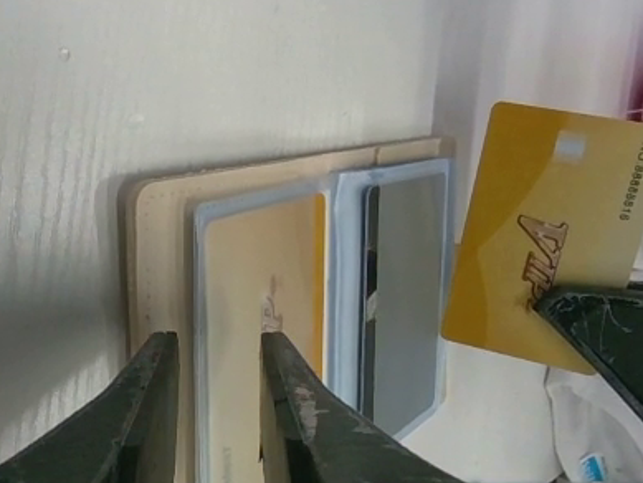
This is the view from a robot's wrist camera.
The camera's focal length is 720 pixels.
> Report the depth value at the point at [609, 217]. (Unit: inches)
approximately 9.7 inches
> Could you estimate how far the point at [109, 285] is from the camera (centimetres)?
approximately 14.5 centimetres
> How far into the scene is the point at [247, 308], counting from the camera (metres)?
approximately 0.174 metres
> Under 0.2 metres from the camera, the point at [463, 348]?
no
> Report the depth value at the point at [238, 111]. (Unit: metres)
approximately 0.174 metres
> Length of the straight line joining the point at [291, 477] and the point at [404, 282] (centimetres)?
approximately 15.4 centimetres
